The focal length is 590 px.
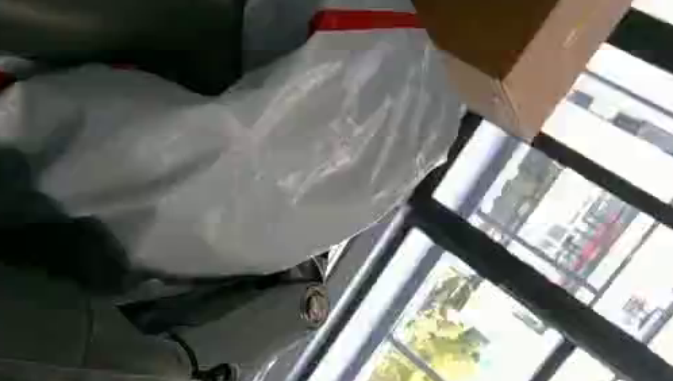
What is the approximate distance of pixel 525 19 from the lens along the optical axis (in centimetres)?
43.4

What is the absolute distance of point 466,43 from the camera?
44.7cm

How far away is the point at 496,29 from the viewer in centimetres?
44.0

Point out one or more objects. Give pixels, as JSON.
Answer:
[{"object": "white parcel", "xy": [242, 154]}]

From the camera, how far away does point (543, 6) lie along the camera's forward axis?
1.411 ft
